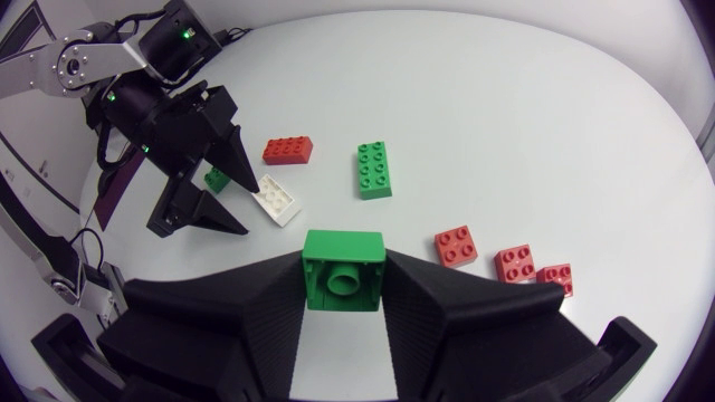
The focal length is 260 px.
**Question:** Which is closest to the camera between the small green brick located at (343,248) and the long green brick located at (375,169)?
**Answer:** small green brick

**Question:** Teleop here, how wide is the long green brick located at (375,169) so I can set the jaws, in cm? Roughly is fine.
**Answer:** 3

